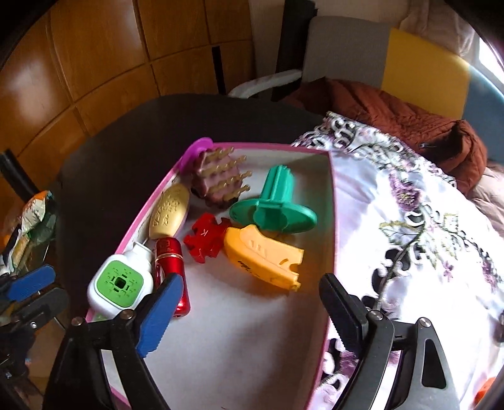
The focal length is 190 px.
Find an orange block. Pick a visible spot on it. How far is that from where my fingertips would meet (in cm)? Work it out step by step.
Where the fingertips would meet: pixel (252, 274), depth ≈ 12.9 cm
Orange block: pixel (264, 257), depth ≈ 14.2 cm
Ahead = object depth - fingertip depth = 14.2 - 12.9 = 1.3 cm
Right of the fingertips ≈ 0.9 cm
Down from the fingertips ≈ -0.9 cm
Total distance = sqrt(ahead^2 + right^2 + down^2) = sqrt(1.3^2 + 0.9^2 + (-0.9)^2) = 1.8 cm
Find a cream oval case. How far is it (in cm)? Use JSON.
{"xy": [170, 216], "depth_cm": 17.7}
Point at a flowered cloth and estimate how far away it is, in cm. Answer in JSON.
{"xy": [409, 220], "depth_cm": 17.9}
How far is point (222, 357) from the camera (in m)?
0.120
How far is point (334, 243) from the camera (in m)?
0.136
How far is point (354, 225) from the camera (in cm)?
18.1
